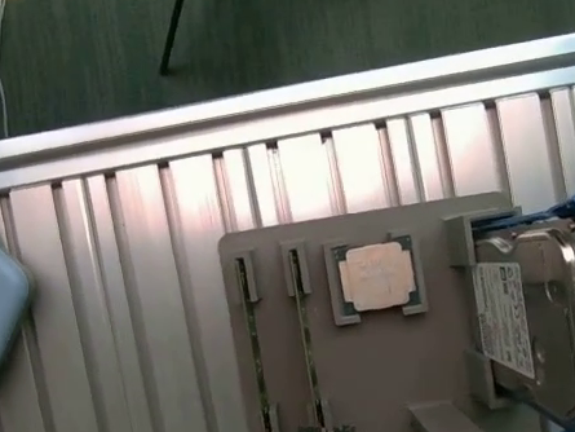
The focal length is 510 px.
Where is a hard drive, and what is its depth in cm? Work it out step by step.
Pixel: (557, 327)
Opposite edges: (549, 214), (566, 428)
Span in pixels = sqrt((566 - 549)**2 + (428 - 214)**2) = 215 px
Physical span ~ 10.3 cm
Distance from the camera = focal length * physical span / span in pixels = 510 * 10.3 / 215 = 24.4 cm
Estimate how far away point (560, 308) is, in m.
0.228
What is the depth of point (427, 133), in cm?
36.4
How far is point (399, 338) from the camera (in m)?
0.360
